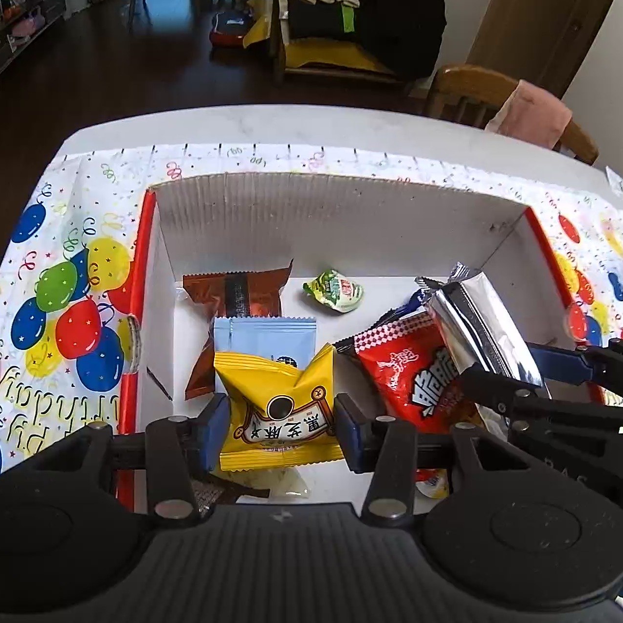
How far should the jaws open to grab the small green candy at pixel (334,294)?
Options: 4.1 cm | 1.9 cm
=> 4.1 cm
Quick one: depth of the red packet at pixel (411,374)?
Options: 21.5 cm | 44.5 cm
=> 21.5 cm
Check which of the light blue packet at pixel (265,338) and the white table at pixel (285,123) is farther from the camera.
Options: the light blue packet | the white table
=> the white table
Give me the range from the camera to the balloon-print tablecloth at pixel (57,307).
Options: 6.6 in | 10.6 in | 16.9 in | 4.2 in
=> 10.6 in
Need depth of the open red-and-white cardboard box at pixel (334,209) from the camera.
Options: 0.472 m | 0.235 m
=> 0.235 m
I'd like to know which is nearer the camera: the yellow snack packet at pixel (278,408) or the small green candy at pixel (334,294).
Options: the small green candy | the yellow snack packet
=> the yellow snack packet
